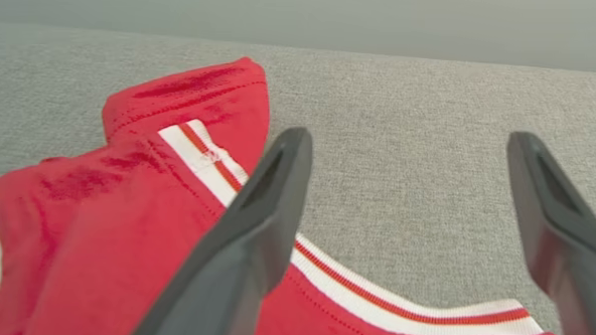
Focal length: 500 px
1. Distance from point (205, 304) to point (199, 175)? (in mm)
About 127 millimeters.
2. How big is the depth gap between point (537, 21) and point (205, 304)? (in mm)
My estimate is 422 millimeters.
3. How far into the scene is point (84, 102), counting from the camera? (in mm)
About 309 millimeters.
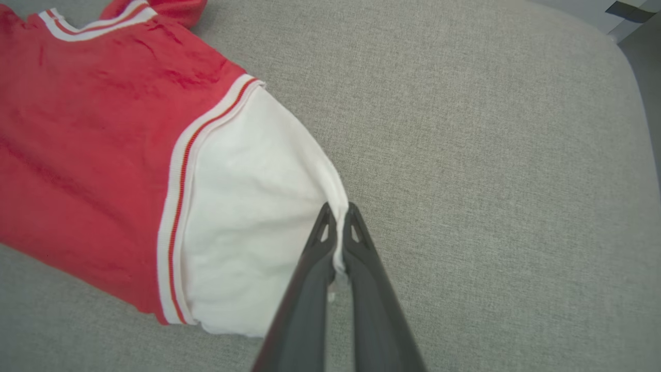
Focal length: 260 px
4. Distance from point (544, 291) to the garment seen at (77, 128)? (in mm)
About 328 millimeters.
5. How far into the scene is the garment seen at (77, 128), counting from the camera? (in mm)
About 155 millimeters.
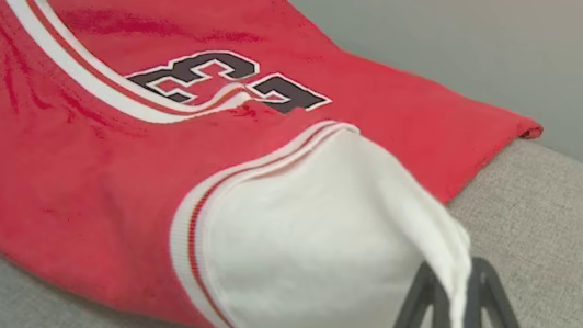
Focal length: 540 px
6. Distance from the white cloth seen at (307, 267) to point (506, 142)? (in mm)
About 225 millimeters.
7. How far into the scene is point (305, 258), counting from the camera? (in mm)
About 135 millimeters.
